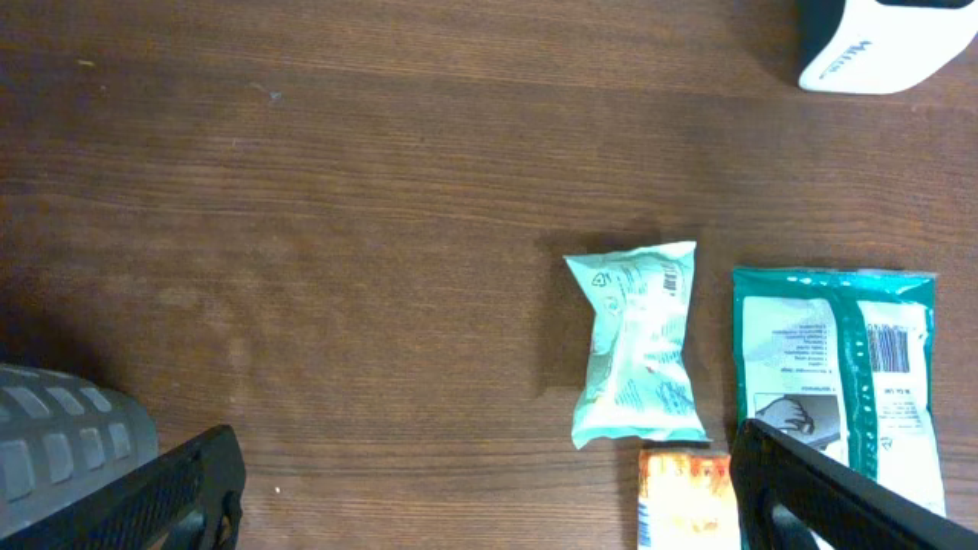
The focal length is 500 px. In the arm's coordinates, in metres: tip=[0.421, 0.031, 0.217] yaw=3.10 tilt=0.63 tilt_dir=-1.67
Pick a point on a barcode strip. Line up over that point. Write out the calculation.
Barcode strip: at (888, 336)
Spot straight below the gripper: (470, 388)
Offset right in the picture ≈ 0.275 m
Offset up in the picture ≈ 0.035 m
Picture right, in the arm's axes = (cos(yaw), sin(yaw)) = (cos(3.10), sin(3.10)) = (-0.999, 0.042)
Picture up, in the arm's axes = (-sin(yaw), cos(yaw)) = (-0.042, -0.999)
Move = offset right × picture right + offset up × picture up = 0.275 × (-0.999, 0.042) + 0.035 × (-0.042, -0.999) = (-0.276, -0.023) m
New position = tip + move = (0.421, 0.031) + (-0.276, -0.023) = (0.145, 0.008) m
Length of the move = √((-0.276)² + (-0.023)²) = 0.277 m
Lined up before the move (within 0.02 m)? 0.277 ≥ 0.02, so no
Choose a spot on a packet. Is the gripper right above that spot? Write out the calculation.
Packet: at (636, 283)
Spot straight below the gripper: (470, 388)
Offset right in the picture ≈ 0.096 m
Offset up in the picture ≈ 0.064 m
Picture right, in the arm's axes = (cos(yaw), sin(yaw)) = (cos(3.10), sin(3.10)) = (-0.999, 0.042)
Picture up, in the arm's axes = (-sin(yaw), cos(yaw)) = (-0.042, -0.999)
Move = offset right × picture right + offset up × picture up = 0.096 × (-0.999, 0.042) + 0.064 × (-0.042, -0.999) = (-0.099, -0.060) m
New position = tip + move = (0.421, 0.031) + (-0.099, -0.060) = (0.322, -0.029) m
Length of the move = √((-0.099)² + (-0.060)²) = 0.116 m
Lined up (within 0.02 m)? 0.116 ≥ 0.02, so no
